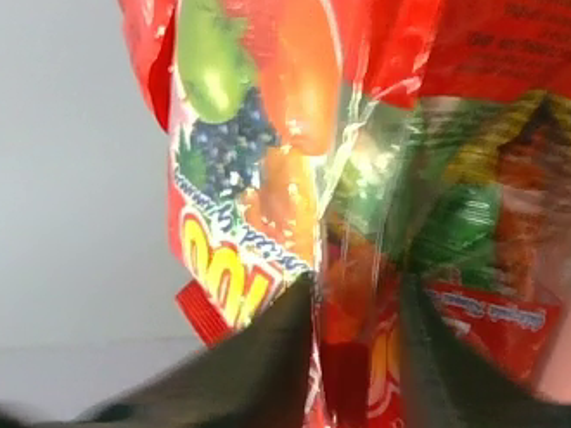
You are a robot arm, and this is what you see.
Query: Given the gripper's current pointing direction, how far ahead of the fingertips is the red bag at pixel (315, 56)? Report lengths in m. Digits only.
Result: 0.016
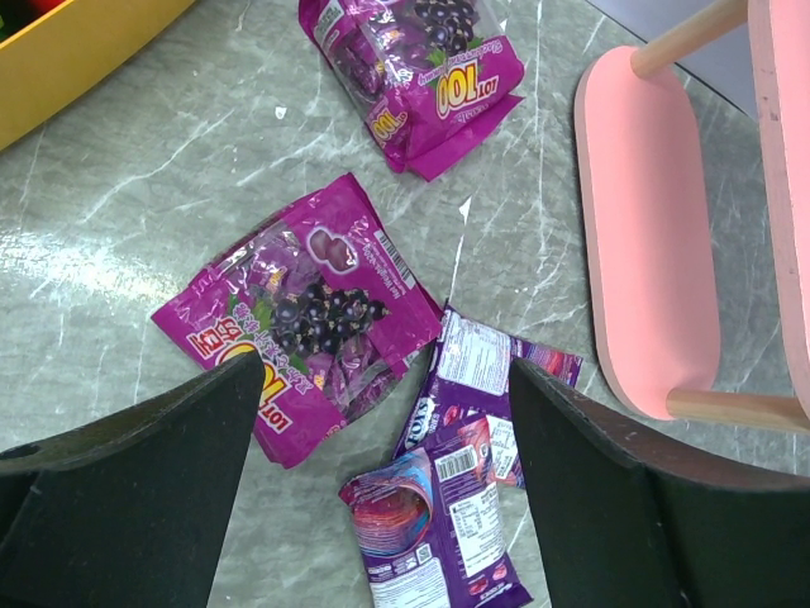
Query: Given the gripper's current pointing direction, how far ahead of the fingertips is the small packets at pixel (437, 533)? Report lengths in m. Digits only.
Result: 0.026
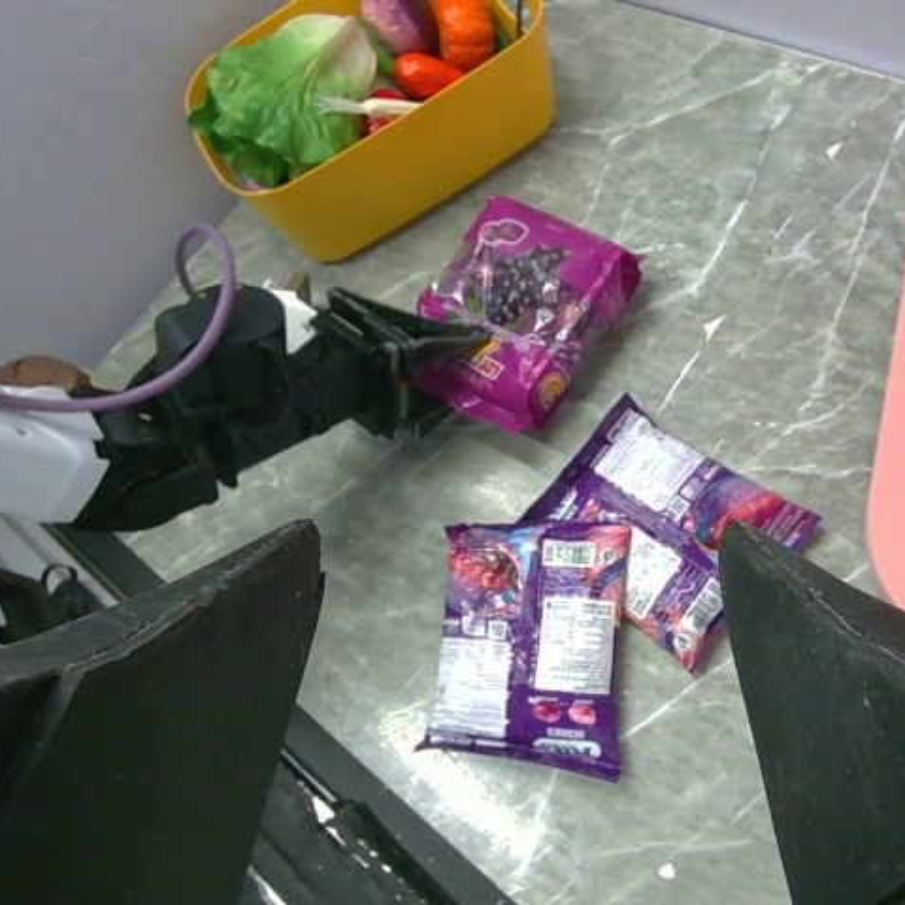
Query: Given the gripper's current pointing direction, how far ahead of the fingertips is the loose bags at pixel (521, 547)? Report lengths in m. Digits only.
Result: 0.197
